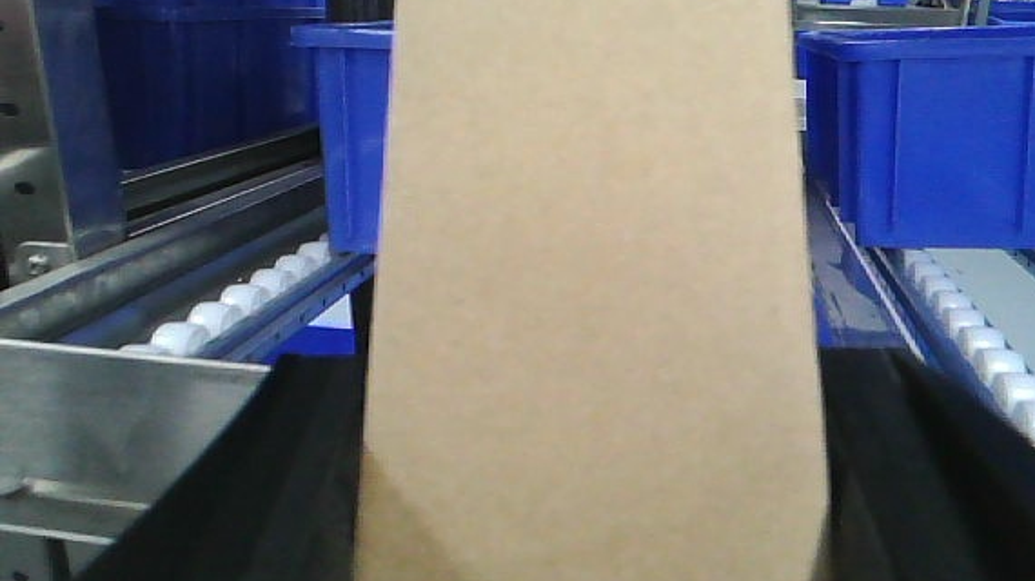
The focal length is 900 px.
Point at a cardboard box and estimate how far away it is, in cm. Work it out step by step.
Pixel: (591, 215)
Edges: (384, 194), (801, 194)
Apparent span = 801 - 384 = 417 px
Real span ~ 4.3 cm
Distance from the camera = focal length * real span / apparent span = 900 * 4.3 / 417 = 9.3 cm
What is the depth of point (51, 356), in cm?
42.1
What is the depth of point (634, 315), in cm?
9.1
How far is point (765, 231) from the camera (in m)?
0.092
